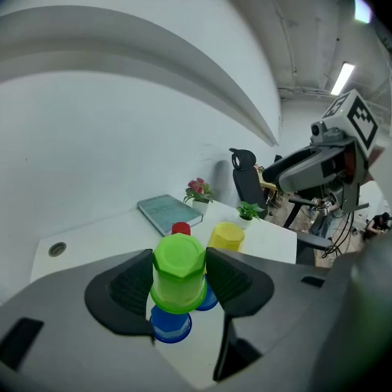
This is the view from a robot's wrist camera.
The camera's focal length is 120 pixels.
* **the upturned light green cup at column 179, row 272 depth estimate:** 3.0 in
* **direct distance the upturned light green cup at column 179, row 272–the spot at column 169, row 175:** 21.4 in
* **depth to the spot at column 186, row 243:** 3.9 in
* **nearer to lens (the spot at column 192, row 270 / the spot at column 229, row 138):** the spot at column 192, row 270
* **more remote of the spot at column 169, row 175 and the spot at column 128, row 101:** the spot at column 169, row 175
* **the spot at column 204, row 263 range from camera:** 3.7 in
